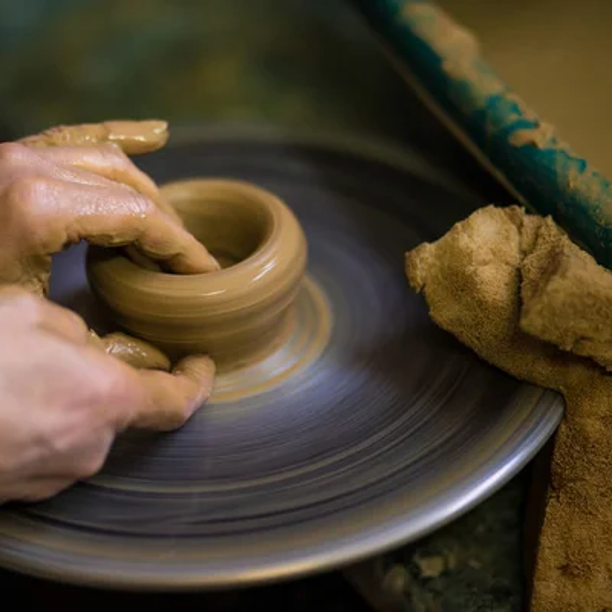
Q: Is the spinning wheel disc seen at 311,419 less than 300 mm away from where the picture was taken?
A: No.
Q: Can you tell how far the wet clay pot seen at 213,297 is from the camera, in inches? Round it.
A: 23
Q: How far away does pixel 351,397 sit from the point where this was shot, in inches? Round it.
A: 24
